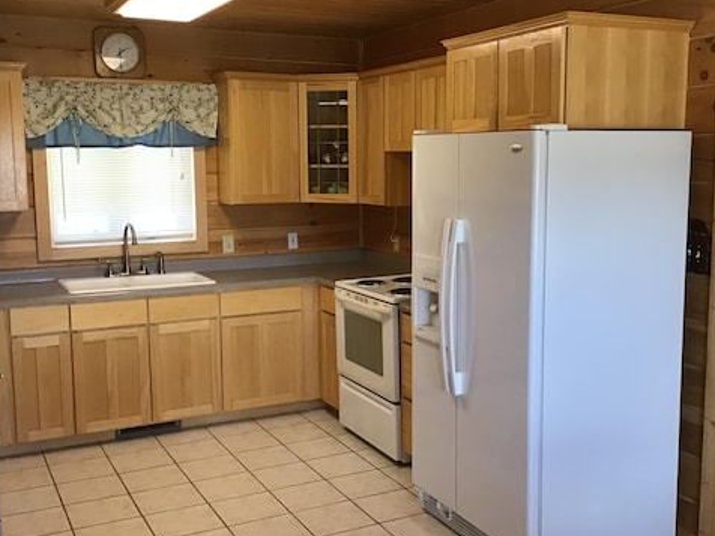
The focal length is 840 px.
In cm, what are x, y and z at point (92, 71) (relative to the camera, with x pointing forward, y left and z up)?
(494, 154, 114)

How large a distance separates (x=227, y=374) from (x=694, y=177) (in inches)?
113

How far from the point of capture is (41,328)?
14.6 feet

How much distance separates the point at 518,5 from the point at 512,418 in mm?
2101

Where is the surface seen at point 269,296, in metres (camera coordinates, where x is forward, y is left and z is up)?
(4.99, 0.52, -0.17)

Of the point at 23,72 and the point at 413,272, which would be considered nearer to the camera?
the point at 413,272

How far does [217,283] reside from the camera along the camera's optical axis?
4.89 metres

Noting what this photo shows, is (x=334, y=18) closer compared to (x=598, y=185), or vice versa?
(x=598, y=185)

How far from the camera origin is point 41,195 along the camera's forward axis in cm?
488

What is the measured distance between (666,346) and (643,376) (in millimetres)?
150

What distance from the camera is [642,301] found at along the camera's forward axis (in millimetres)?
3063

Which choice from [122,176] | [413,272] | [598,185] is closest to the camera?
[598,185]

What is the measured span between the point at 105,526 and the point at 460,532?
1.53 meters

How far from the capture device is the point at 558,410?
2.97 metres

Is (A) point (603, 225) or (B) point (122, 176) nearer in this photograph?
(A) point (603, 225)

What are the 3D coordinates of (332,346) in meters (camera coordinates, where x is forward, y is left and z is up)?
(5.00, 0.15, -0.46)

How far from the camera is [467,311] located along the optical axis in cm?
318

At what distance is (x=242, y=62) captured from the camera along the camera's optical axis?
17.5 ft

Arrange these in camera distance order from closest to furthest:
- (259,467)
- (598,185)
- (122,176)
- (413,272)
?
(598,185) → (413,272) → (259,467) → (122,176)

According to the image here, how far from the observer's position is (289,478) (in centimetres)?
418

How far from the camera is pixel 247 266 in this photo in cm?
548

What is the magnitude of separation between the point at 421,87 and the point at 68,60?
2.06m

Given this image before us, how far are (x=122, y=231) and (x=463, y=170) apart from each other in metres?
2.72
